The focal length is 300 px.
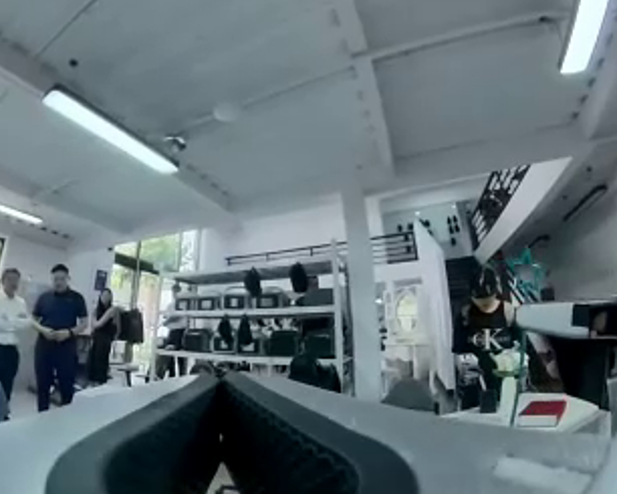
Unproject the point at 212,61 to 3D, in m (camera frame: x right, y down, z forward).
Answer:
(-0.573, -1.221, 1.699)

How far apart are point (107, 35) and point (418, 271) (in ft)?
24.529

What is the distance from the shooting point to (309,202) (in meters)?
3.453

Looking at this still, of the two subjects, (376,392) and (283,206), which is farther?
(283,206)

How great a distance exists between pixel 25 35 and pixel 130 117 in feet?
3.419

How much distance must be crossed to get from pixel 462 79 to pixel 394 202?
6913 millimetres

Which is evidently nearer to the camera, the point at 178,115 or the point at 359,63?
the point at 359,63

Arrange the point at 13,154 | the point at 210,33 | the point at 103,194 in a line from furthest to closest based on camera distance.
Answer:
the point at 103,194 → the point at 13,154 → the point at 210,33

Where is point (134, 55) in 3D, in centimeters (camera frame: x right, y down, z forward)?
(-106.0, -124.3, 149.5)

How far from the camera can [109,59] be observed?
1465 mm

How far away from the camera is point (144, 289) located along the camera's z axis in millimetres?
5860

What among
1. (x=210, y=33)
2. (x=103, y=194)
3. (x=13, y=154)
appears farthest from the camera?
(x=103, y=194)

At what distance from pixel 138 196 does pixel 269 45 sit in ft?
8.651

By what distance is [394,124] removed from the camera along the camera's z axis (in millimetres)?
2584

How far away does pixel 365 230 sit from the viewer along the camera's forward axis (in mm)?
3162

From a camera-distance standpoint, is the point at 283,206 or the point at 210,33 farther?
the point at 283,206

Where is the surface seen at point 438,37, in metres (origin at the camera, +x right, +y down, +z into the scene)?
(0.794, -1.130, 1.499)

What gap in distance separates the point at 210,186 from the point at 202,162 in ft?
1.512

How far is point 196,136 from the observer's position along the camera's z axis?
2428 mm

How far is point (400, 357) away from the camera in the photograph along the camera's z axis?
4.915 metres

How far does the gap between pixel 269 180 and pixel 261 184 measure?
0.126m

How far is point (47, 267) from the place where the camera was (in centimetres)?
406.2

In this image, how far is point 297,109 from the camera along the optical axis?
229.1 cm
